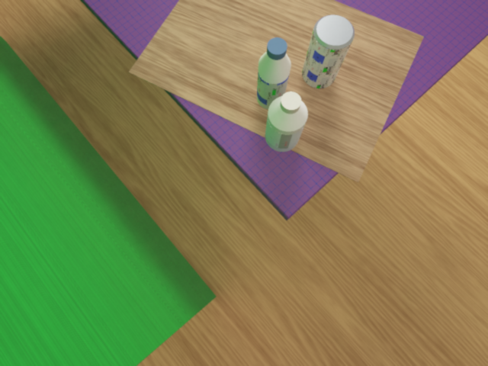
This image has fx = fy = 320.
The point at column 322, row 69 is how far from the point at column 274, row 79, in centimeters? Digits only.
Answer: 10.3
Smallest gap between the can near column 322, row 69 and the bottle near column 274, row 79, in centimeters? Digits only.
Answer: 4.7
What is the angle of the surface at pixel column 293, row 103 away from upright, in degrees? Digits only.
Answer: 90
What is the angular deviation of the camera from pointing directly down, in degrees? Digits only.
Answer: 15
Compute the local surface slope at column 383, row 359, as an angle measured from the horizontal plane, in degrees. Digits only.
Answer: 0
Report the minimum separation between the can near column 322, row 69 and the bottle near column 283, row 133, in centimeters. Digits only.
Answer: 8.5
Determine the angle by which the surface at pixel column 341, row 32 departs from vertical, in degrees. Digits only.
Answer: 90
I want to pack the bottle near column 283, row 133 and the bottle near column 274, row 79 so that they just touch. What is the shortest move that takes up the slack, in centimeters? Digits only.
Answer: 2.5
